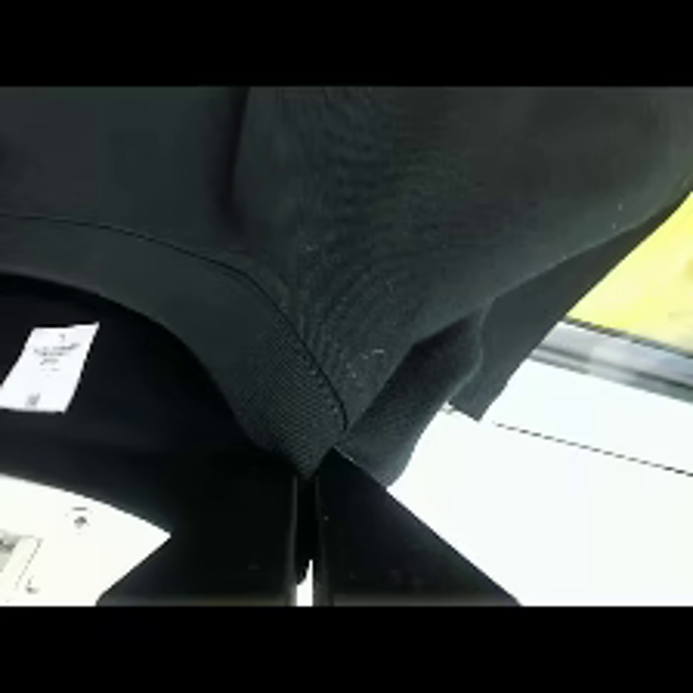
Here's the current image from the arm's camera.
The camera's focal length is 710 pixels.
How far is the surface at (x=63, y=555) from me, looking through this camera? 37.3 centimeters
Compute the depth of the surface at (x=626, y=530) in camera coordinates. 41.7 centimeters
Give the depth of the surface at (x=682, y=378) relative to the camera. 39.3 centimeters
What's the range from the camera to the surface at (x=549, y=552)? 42.4 centimeters
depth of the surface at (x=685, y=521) 41.1 centimeters
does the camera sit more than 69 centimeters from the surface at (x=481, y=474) no
